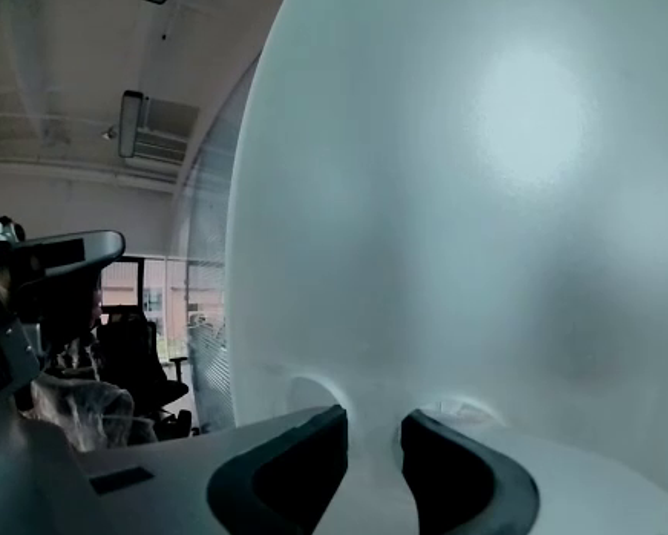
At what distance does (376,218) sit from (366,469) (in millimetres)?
424

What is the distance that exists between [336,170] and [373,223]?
0.143 metres

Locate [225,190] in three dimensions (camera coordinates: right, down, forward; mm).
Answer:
(-494, -350, 1032)

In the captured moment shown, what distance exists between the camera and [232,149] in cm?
105.8

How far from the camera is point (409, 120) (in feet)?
1.062

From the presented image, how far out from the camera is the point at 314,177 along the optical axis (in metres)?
0.465

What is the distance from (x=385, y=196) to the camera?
0.342m

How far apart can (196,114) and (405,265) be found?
3.871m

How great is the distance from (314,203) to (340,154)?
105 millimetres

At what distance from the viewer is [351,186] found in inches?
15.46

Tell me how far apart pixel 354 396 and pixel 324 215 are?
12.68 inches

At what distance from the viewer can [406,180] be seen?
1.044 ft

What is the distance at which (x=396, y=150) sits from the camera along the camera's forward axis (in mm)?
336

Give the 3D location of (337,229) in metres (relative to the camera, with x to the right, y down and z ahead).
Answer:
(0.006, -0.066, 0.403)

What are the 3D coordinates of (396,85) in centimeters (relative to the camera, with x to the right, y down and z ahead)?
(9.4, -32.5, 35.0)

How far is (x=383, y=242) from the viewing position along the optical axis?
335mm

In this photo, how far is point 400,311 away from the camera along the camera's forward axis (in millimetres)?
303
